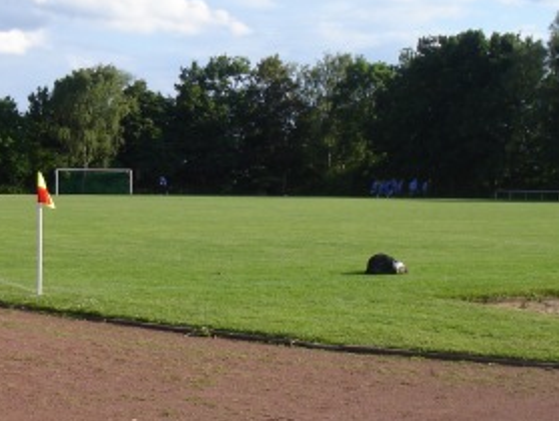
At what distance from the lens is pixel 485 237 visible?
101 ft

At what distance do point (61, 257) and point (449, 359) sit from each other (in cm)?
1369

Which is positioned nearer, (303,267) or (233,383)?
(233,383)

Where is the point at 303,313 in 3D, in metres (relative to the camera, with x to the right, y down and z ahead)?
(0.33, 1.43, 14.18)

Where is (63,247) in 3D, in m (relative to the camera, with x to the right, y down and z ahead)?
(-5.61, 0.96, 26.16)

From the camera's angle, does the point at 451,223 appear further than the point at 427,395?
Yes

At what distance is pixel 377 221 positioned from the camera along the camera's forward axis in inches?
1608

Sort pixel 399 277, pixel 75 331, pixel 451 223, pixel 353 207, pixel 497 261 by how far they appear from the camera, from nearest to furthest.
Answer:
pixel 75 331
pixel 399 277
pixel 497 261
pixel 451 223
pixel 353 207

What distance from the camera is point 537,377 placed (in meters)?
10.5

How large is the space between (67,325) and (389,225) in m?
25.3

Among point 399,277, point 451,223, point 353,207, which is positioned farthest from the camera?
point 353,207

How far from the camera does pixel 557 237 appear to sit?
31.1 metres

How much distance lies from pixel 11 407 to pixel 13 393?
1.97 feet

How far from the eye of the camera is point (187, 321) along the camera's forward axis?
13.4m

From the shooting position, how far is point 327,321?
44.3ft

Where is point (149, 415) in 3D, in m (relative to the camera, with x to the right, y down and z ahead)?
(-1.08, 1.70, 8.39)

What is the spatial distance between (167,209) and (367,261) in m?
34.1

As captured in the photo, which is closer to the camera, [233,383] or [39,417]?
[39,417]

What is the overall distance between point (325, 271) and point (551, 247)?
9059 mm

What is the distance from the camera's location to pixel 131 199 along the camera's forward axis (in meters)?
78.8

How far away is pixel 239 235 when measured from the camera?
3123 centimetres

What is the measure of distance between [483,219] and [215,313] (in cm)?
3121

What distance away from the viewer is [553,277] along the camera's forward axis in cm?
1919
